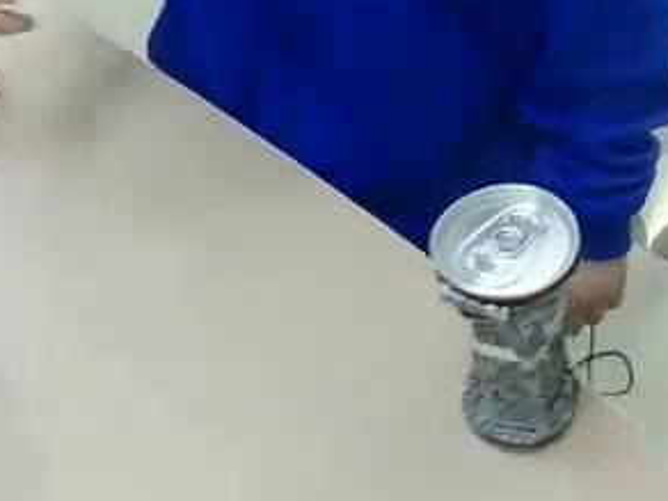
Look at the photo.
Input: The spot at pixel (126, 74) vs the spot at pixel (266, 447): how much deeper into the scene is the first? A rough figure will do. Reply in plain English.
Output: Along the optical axis, the spot at pixel (126, 74) is offset behind the spot at pixel (266, 447) by 11 in.
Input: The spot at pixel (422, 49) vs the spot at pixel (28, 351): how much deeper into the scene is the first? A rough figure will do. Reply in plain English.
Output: Along the optical axis, the spot at pixel (422, 49) is offset behind the spot at pixel (28, 351) by 3 in.
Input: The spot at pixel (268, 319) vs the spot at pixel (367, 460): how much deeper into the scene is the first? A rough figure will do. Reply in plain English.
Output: Along the optical axis, the spot at pixel (268, 319) is offset behind the spot at pixel (367, 460) by 3 in.
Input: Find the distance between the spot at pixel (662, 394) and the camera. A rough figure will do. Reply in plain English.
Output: Judging by eye, the spot at pixel (662, 394) is 54 in from the camera.
